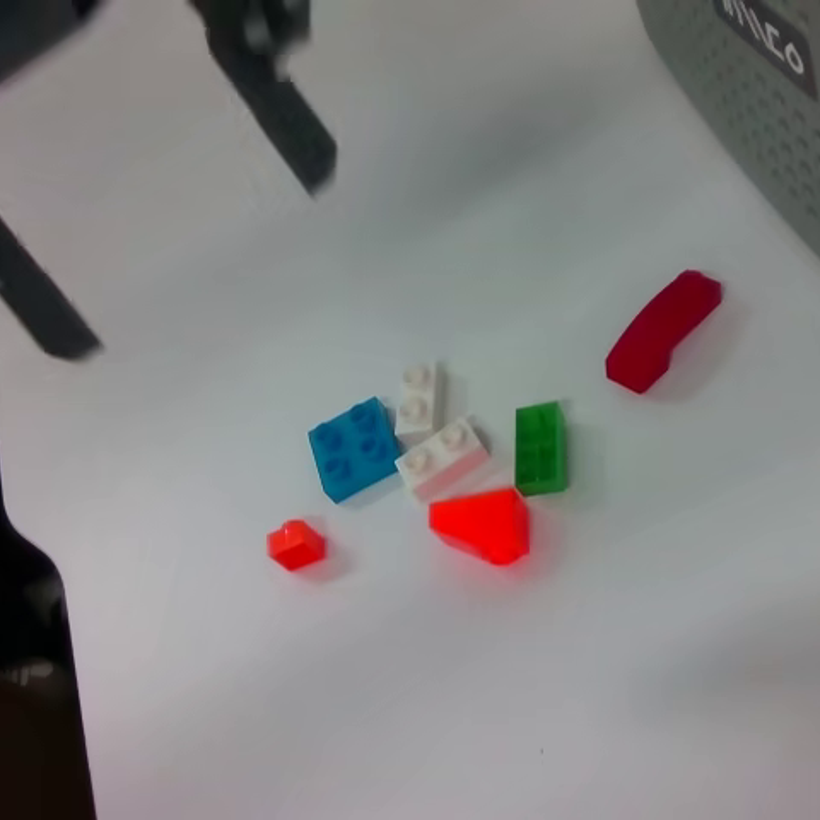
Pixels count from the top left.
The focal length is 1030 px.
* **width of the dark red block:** 1.8 cm.
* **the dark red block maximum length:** 5.0 cm.
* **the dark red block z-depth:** 36.2 cm.
